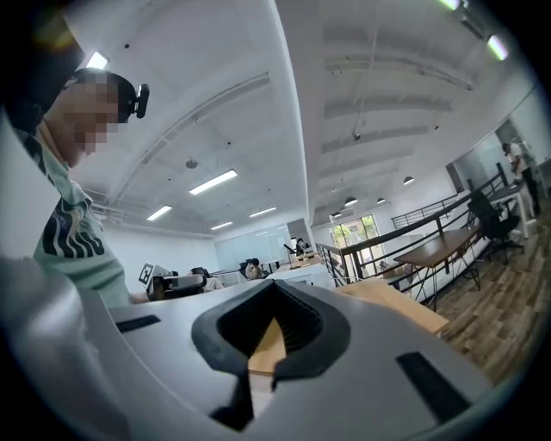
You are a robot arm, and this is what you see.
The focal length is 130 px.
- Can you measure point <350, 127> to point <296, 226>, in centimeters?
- 454.3 cm
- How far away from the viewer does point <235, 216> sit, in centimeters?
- 653.6 cm
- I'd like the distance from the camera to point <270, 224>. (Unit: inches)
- 243.9 in
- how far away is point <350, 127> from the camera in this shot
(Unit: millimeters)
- 2761 mm
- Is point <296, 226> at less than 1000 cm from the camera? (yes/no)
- yes
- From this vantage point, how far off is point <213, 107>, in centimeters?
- 155.2 cm
